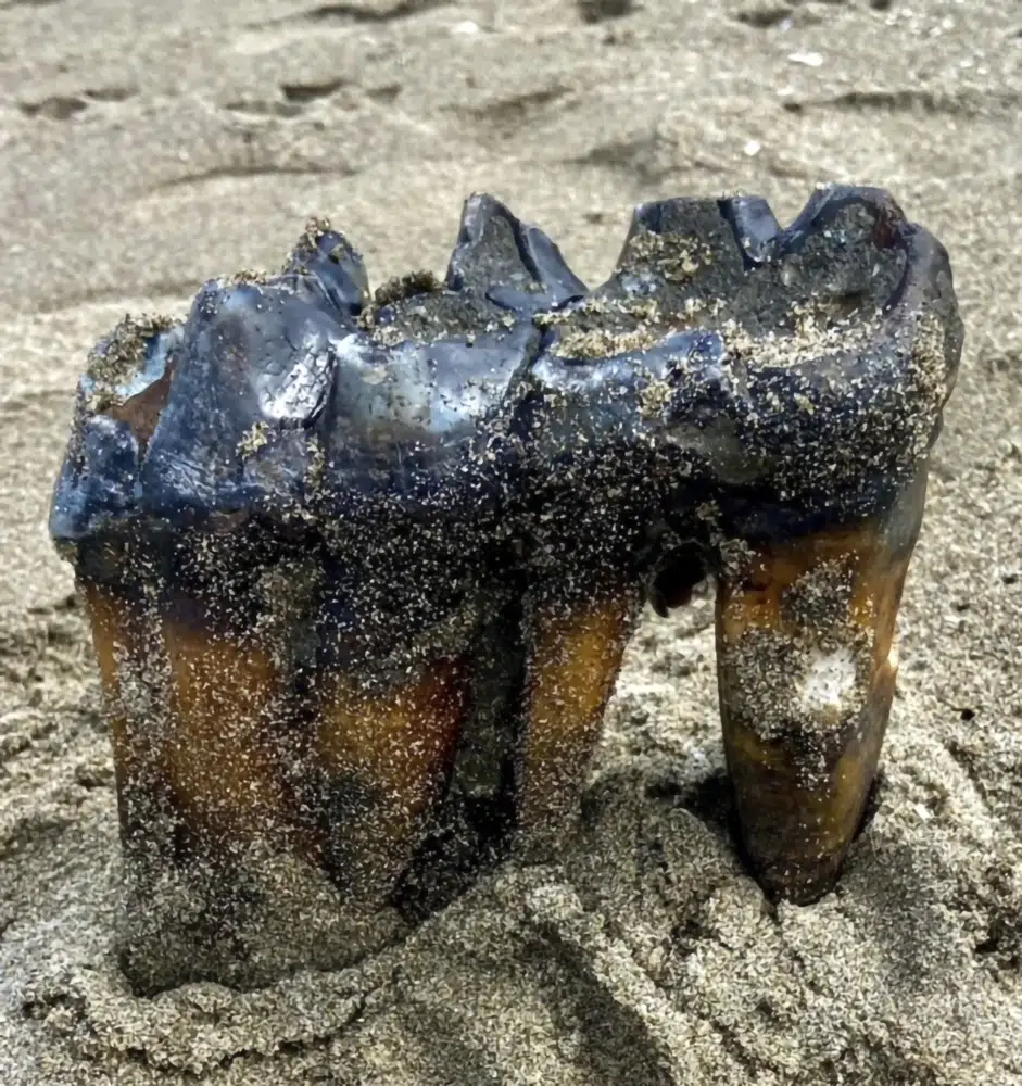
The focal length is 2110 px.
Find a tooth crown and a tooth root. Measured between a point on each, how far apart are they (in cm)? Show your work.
Tooth crown: pixel (533, 376), depth ≈ 39.5 cm
Tooth root: pixel (811, 690), depth ≈ 41.8 cm
Gap across the image ≈ 8.2 cm
Depth gap = 41.8 - 39.5 = 2.3 cm
Total distance = sqrt(gap across the image^2 + depth gap^2) = sqrt(8.2^2 + 2.3^2) = 8.5 cm
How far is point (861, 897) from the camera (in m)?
0.45
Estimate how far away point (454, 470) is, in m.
0.39
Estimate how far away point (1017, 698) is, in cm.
50.4
